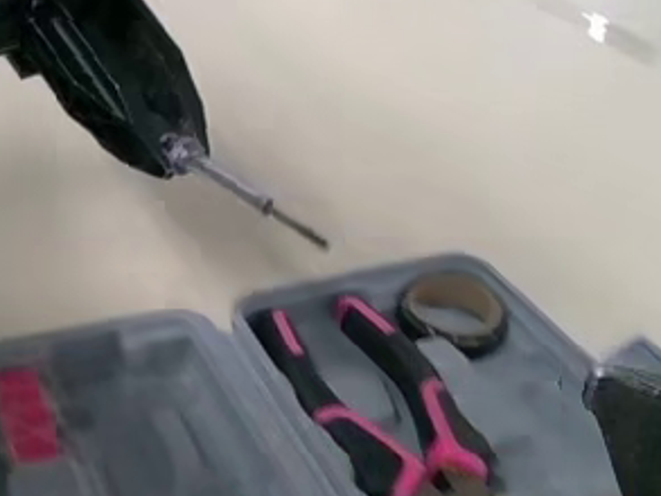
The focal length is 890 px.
Input: Does the camera see point (362, 289) from a shorter distance than point (222, 377)? True or false?
Output: False.
Input: what depth is point (12, 57) at
A rough figure will do. Write numbers in words.
Output: Thirty centimetres.
Input: From the camera, how far is point (540, 269)? A rough figure will do. Write numbers in words.
Output: Forty-one centimetres.
Input: From where this photo was taken, how far away is point (341, 443)? A rough figure will do. Write numbers in words.
Output: Twenty-nine centimetres.
Input: how far away is point (136, 111) from the camera in this shot
A rough figure will do. Write numbers in words.
Output: Twenty-eight centimetres.
Input: Point (127, 339) — depth? A rough figure will do. Write numbers in words.
Output: Thirty-two centimetres.
